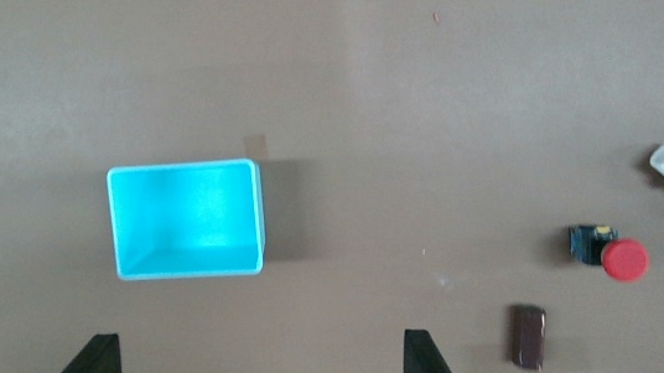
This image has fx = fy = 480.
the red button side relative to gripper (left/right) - right
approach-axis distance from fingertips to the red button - 0.259 m
